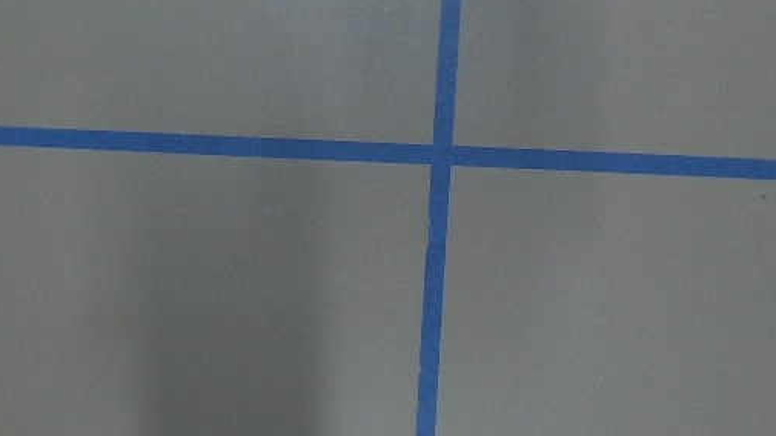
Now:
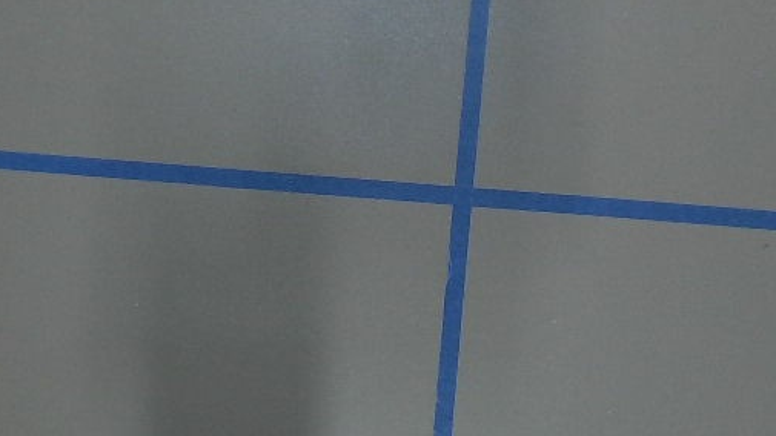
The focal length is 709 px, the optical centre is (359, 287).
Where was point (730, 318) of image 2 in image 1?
[727, 275]
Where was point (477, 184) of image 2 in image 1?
[455, 142]
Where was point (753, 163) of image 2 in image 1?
[749, 110]
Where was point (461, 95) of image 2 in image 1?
[437, 49]
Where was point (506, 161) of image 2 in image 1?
[486, 117]
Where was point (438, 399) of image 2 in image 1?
[421, 368]
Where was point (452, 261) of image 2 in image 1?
[432, 224]
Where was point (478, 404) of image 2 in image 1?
[463, 372]
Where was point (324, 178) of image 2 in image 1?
[296, 141]
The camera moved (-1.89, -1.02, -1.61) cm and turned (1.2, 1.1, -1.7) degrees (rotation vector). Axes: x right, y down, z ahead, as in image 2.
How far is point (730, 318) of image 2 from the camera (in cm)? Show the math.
Match in image 1: (727, 275)
Lens distortion: small
Corrected for the turn = (727, 275) rotated by (-1.2, -1.1, 1.7) degrees = (710, 301)
Parallax in x = 710 − 730 = -20 px
Pixels from centre = 710 − 359 = 351 px
Depth = (focal length × move right − pixels from centre × move ahead) / parallax = (709 × (-1.89) − 351 × (-1.61)) / (-20) = (-1340.01 − (-565.11)) / (-20) = -774.9 / (-20) = 38.7 cm
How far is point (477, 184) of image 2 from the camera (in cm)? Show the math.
Match in image 1: (455, 142)
Lens distortion: small
Corrected for the turn = (455, 142) rotated by (-1.2, -1.1, 1.7) degrees = (445, 160)
Parallax in x = 445 − 477 = -32 px
Pixels from centre = 445 − 359 = 86 px
Depth = (focal length × move right − pixels from centre × move ahead) / parallax = (709 × (-1.89) − 86 × (-1.61)) / (-32) = (-1340.01 − (-138.46)) / (-32) = -1201.55 / (-32) = 37.5 cm
